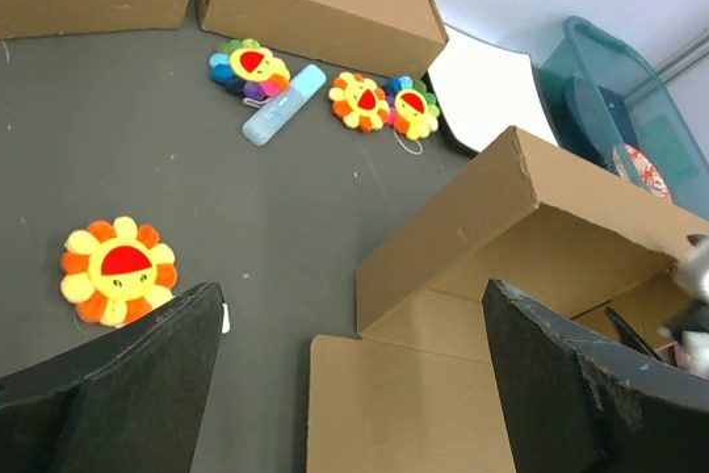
Seen from the camera, does reaching the blue marker located at [260, 128] from its left put the hand between the orange flower toy located at [118, 266] and the blue marker located at [260, 128]?
Answer: yes
If someone meant to list the orange flower toy located at [118, 266] and the blue marker located at [260, 128] from left to right but mistakenly went right to left, which would they name first, the orange flower toy located at [118, 266] or the blue marker located at [260, 128]?
Answer: the blue marker
